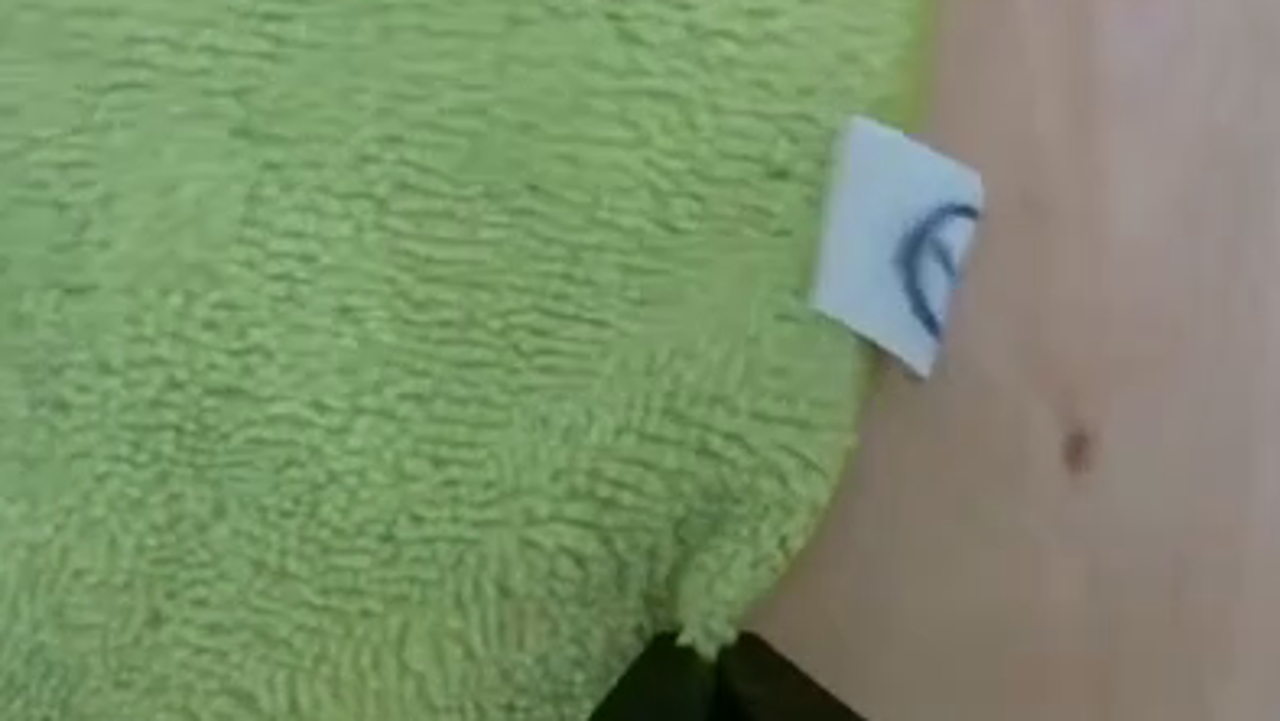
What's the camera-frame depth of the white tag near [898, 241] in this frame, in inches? 3.8
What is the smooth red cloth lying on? The cloth is green and fluffy, and it's on a wooden surface.
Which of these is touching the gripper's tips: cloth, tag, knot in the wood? Cloth
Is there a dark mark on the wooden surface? Yes, there is a small dark spot on the wood.
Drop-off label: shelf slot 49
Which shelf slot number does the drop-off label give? The drop-off label gives shelf slot 49.
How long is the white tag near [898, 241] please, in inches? 0.7
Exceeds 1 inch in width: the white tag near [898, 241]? nope
